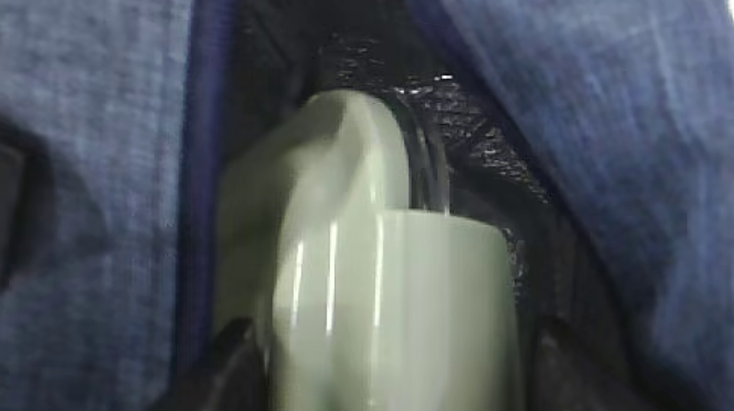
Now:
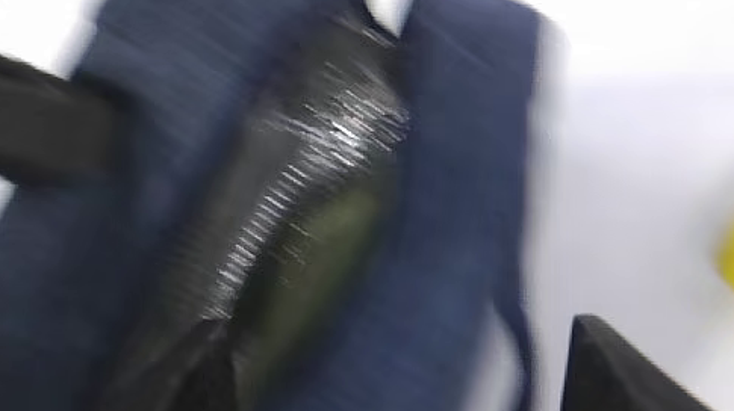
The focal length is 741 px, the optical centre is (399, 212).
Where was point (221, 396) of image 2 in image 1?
on the gripper
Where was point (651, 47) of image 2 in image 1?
out of view
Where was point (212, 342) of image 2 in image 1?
on the gripper
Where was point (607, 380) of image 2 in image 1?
on the gripper
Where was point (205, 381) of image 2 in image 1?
on the gripper
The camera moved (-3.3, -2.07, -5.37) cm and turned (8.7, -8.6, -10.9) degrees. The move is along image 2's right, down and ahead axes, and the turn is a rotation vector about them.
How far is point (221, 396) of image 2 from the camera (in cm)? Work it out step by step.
In image 1: it moves with the camera, so can't triangulate
Depth ≈ 11.1 cm
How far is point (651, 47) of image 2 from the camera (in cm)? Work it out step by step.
In image 1: out of view, so can't triangulate
Depth ≈ 50.9 cm
